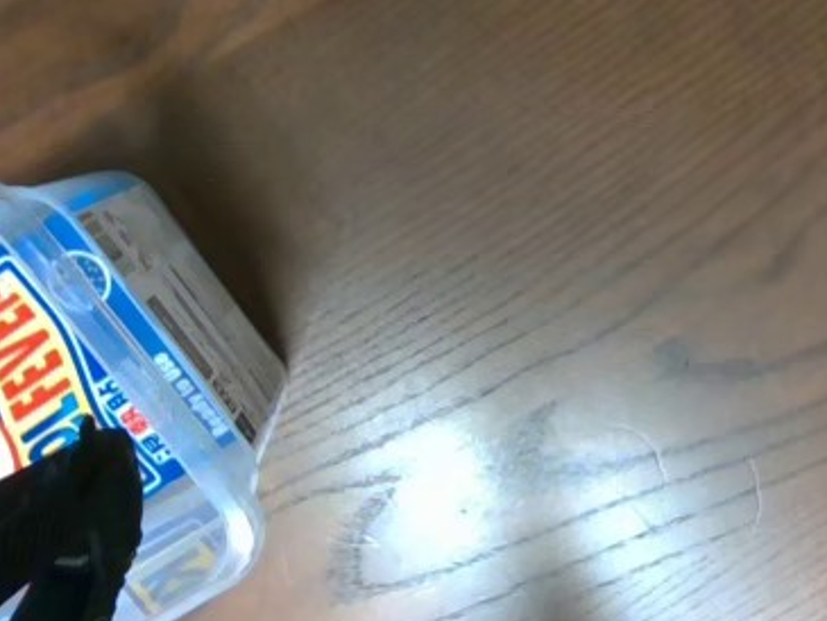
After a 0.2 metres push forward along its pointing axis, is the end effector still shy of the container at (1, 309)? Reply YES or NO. NO
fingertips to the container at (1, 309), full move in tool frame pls left 6.1 inches, down 1.9 inches, forward 4.8 inches
